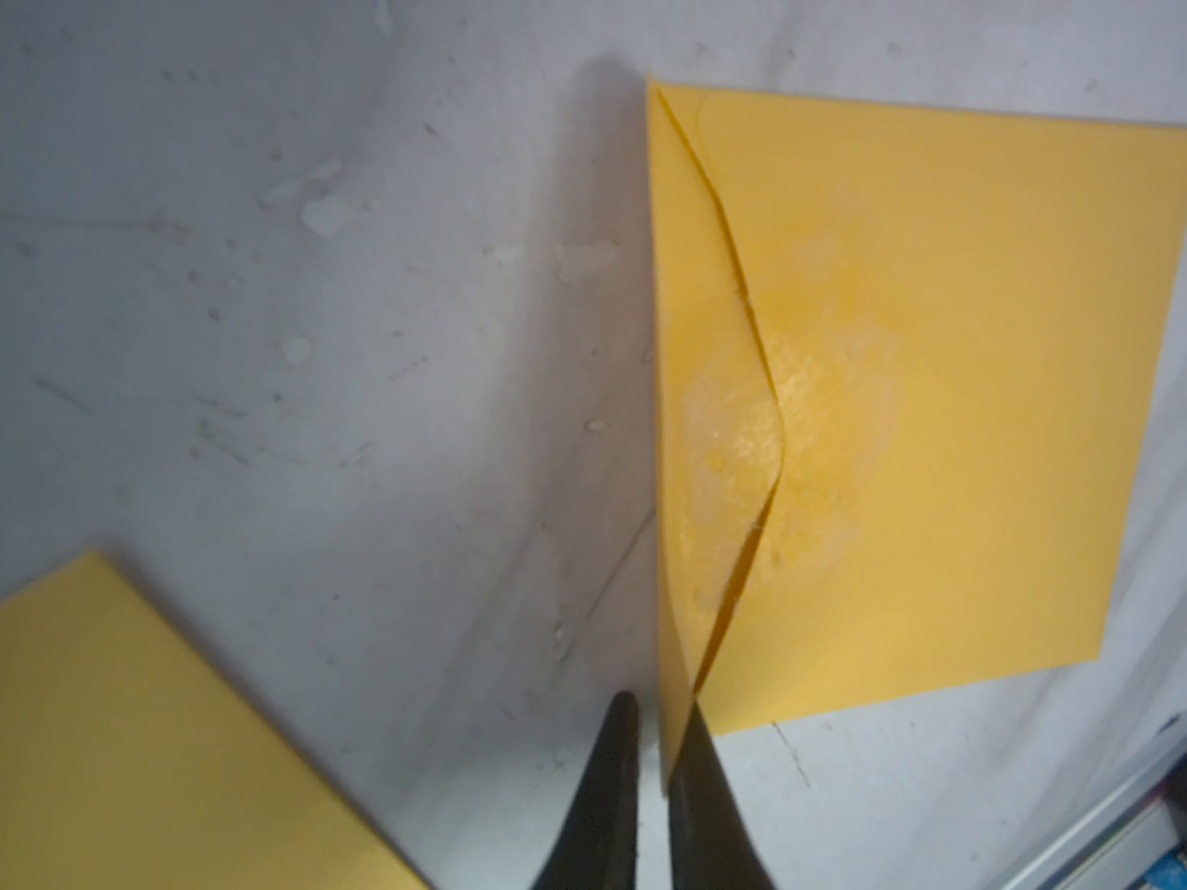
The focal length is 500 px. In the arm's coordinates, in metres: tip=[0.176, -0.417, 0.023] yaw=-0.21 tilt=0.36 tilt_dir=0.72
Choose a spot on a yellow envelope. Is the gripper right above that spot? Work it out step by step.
Yellow envelope: pixel (963, 387)
Going straight down, the gripper lands at: (656, 707)
Error right in the image ~ 0.060 m
Error up in the image ~ 0.059 m
Image right, in the arm's axes = (cos(yaw), sin(yaw)) = (cos(-0.21), sin(-0.21)) = (0.978, -0.208)
Image up, in the arm's axes = (-sin(yaw), cos(yaw)) = (0.208, 0.978)
Move = error right * image right + error up * image up = 0.060 * (0.978, -0.208) + 0.059 * (0.208, 0.978) = (0.071, 0.045) m
Target = tip + move = (0.176, -0.417) + (0.071, 0.045) = (0.247, -0.372) m
Distance to move = sqrt(0.071**2 + 0.045**2) = 0.084 m
Lined up (within 0.02 m)? 0.084 >= 0.02, so no
